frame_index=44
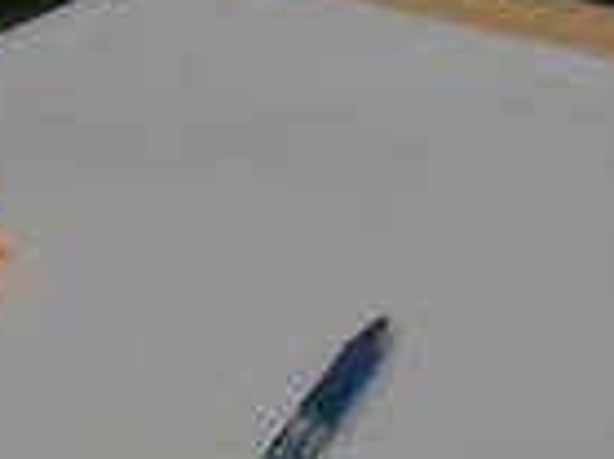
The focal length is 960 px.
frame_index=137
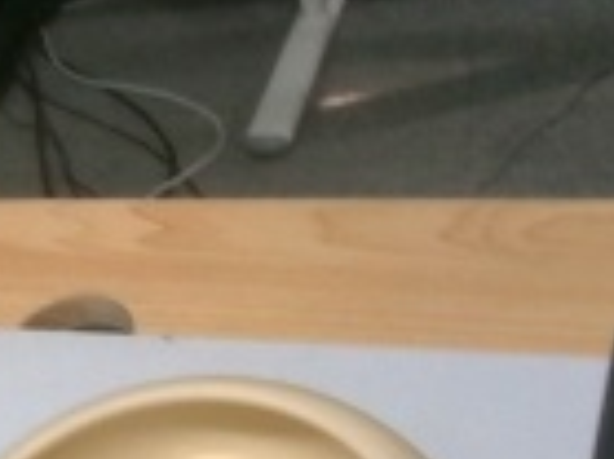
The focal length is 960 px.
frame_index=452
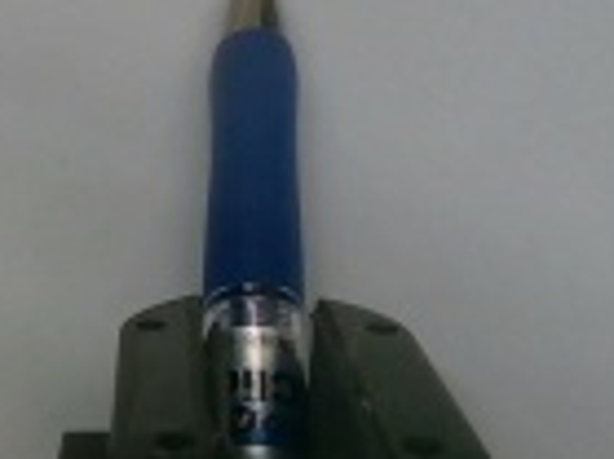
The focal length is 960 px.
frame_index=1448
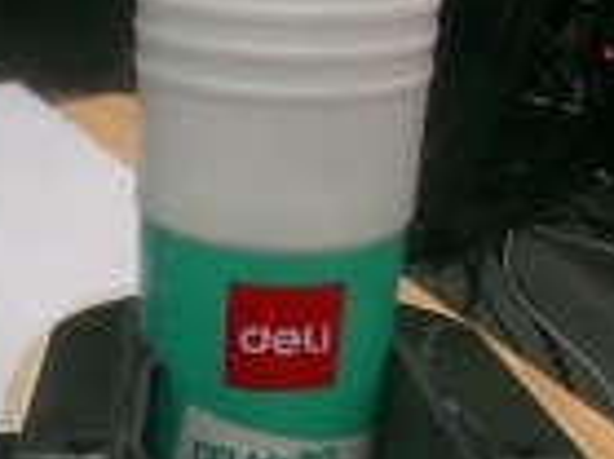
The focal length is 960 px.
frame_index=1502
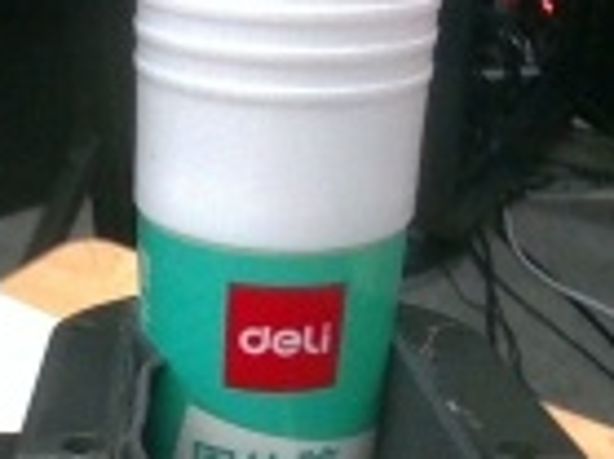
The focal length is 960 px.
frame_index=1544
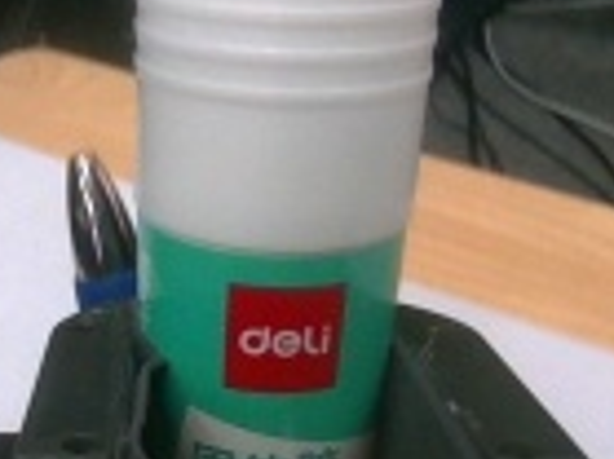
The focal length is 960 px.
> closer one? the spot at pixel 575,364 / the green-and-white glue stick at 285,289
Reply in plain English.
The green-and-white glue stick at 285,289, I think.
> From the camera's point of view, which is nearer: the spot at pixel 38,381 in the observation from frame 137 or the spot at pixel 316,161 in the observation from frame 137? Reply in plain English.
That would be the spot at pixel 38,381 in the observation from frame 137.
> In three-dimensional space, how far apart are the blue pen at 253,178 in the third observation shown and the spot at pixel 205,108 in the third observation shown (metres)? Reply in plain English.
Close to 0.036m.
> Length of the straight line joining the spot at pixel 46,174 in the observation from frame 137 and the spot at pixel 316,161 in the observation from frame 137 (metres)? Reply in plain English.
Somewhere around 0.437m.
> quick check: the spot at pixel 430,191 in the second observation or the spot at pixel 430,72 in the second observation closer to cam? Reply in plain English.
It looks like the spot at pixel 430,191 in the second observation is nearer.
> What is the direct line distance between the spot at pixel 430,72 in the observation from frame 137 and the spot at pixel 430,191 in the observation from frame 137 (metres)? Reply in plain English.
Approximately 0.290m.
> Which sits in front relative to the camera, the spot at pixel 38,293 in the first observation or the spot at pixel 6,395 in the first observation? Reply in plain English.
The spot at pixel 6,395 in the first observation sits closer.
